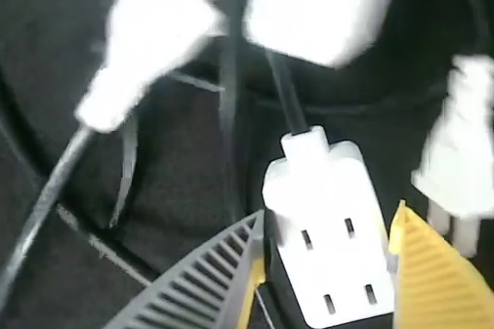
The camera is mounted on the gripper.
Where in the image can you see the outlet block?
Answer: x=328, y=260
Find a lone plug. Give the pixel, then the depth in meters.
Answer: x=465, y=162, 0.112 m
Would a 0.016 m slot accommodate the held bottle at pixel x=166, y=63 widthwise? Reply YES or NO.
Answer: I'd need a view that shows the held bottle, and this one doesn't.
